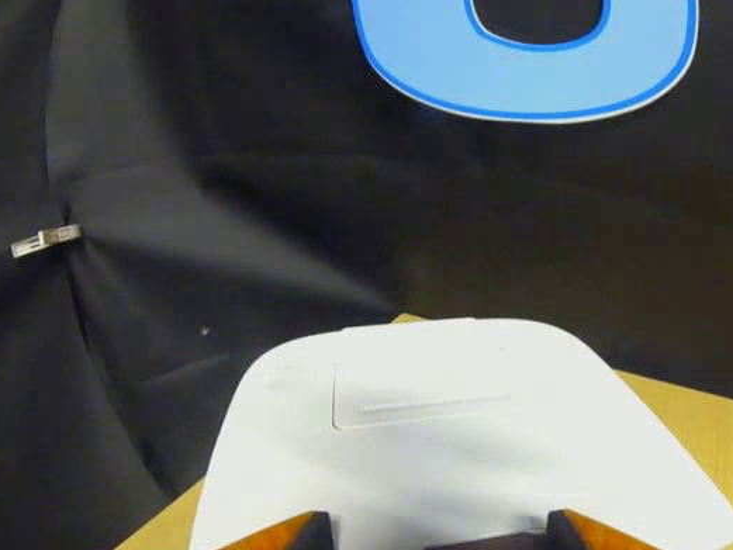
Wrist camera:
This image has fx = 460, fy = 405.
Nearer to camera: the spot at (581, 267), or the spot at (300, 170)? Between the spot at (581, 267) and the spot at (300, 170), the one more in the foreground is the spot at (581, 267).
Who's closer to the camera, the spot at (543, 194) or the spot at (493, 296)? Between the spot at (543, 194) and the spot at (493, 296), the one closer to the camera is the spot at (543, 194).
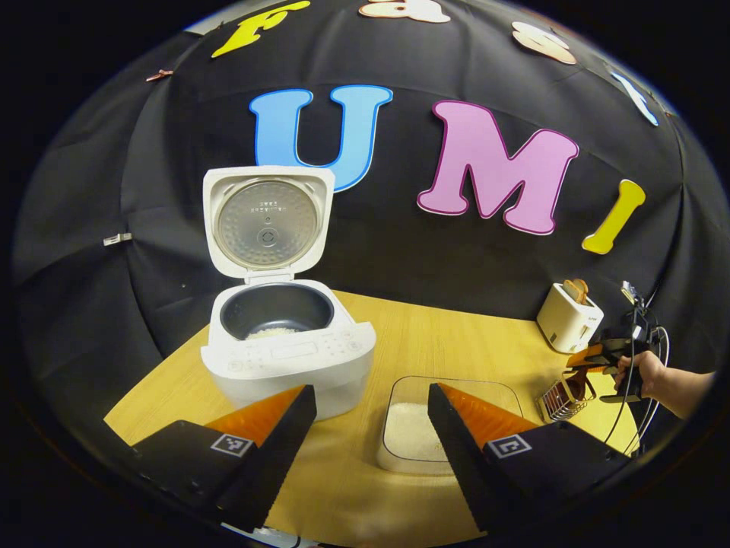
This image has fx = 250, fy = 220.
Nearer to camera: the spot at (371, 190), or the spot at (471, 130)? Between the spot at (371, 190) and the spot at (471, 130), the one more in the foreground is the spot at (471, 130).
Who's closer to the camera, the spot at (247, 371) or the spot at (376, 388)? Between the spot at (247, 371) and the spot at (376, 388), the one closer to the camera is the spot at (247, 371).
